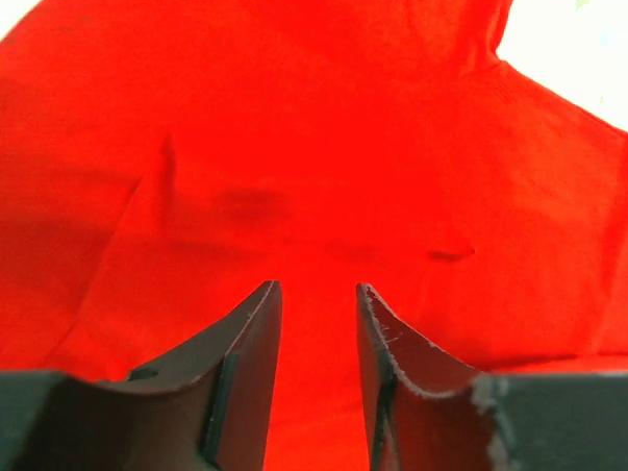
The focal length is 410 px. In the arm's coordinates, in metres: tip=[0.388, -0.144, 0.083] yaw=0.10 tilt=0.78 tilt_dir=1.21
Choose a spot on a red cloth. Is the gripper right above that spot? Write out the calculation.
Red cloth: at (216, 132)
Spot straight below the gripper: (270, 253)
Gap right in the picture: about -0.025 m
Gap up in the picture: about 0.059 m
Picture right, in the arm's axes = (cos(yaw), sin(yaw)) = (cos(0.10), sin(0.10)) = (0.995, 0.100)
Picture up, in the arm's axes = (-sin(yaw), cos(yaw)) = (-0.100, 0.995)
Move = gap right * picture right + gap up * picture up = -0.025 * (0.995, 0.100) + 0.059 * (-0.100, 0.995) = (-0.031, 0.056) m
Goal = tip + move = (0.388, -0.144) + (-0.031, 0.056) = (0.357, -0.088) m
Length of the move = sqrt((-0.031)^2 + 0.056^2) = 0.064 m
Lined up (within 0.02 m)? 0.064 >= 0.02, so no
